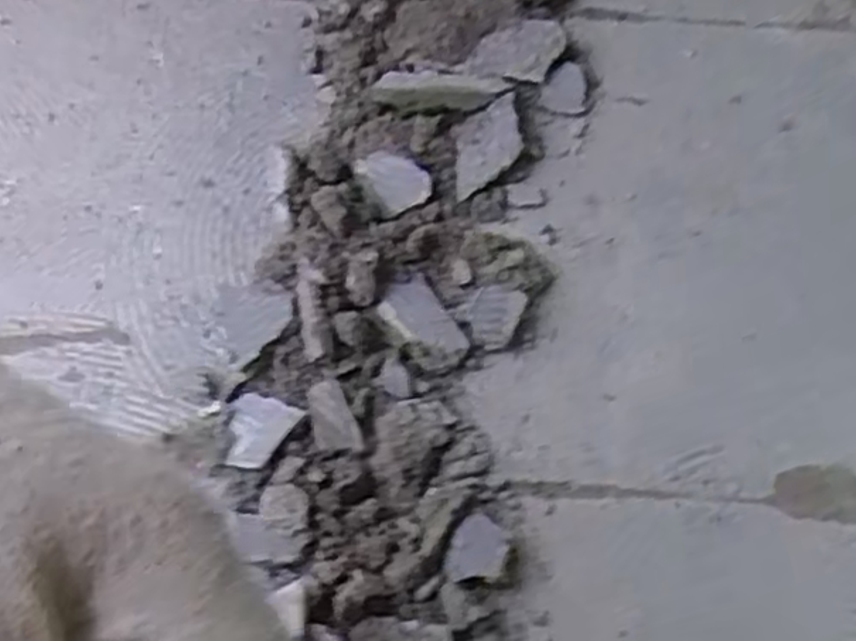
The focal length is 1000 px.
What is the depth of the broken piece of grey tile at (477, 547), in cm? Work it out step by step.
Opposite edges: (477, 512), (477, 579)
Actual span ≈ 5.0 cm
Span in the image = 579 - 512 = 67 px
Depth = focal length * actual span / span in the image = 1000 * 5.0 / 67 = 74.6 cm
